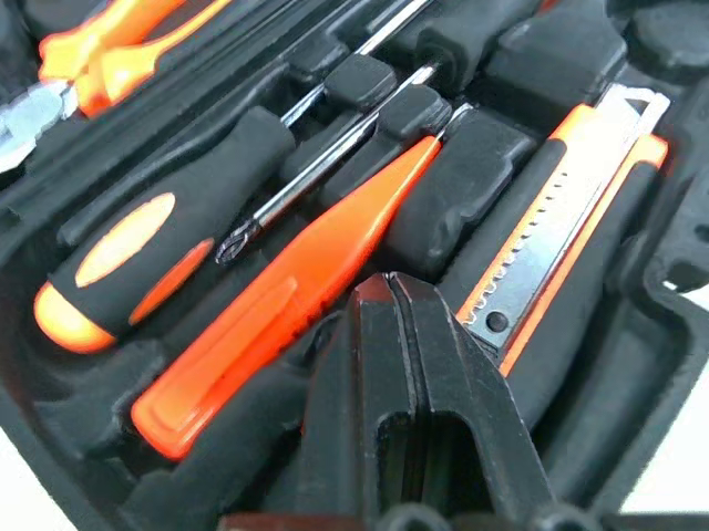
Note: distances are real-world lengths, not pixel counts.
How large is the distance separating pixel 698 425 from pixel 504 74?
103 millimetres

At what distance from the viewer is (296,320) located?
3.83 inches

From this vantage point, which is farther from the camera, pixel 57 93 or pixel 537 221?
pixel 57 93

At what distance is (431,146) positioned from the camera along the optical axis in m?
0.114

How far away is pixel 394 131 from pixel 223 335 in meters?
0.069

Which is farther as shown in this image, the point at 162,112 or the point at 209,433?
the point at 162,112

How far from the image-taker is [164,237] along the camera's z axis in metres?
0.104

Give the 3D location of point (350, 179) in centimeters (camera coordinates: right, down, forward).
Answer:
(-0.1, -2.4, 11.5)

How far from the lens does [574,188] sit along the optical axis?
104 mm

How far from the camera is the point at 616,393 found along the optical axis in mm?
84

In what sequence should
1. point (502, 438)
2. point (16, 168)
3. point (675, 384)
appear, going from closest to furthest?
point (502, 438)
point (675, 384)
point (16, 168)

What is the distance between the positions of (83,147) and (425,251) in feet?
0.319

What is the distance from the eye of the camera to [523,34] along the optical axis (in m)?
0.124

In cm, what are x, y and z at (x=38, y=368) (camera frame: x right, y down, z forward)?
(-7.4, 2.3, 9.9)

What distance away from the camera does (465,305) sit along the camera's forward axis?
9.3cm

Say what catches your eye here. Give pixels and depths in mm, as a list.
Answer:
- utility knife (565, 210): 102 mm

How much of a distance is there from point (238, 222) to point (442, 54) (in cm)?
7.7

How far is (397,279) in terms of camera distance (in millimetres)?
94
